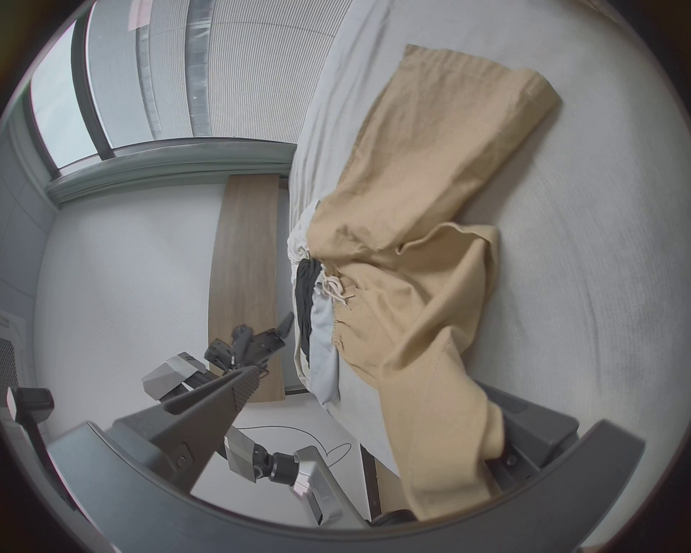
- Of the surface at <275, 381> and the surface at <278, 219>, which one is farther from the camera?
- the surface at <278, 219>
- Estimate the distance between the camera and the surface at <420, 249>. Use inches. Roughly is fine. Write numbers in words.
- six inches
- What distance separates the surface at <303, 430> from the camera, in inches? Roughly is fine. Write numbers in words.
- thirty-two inches
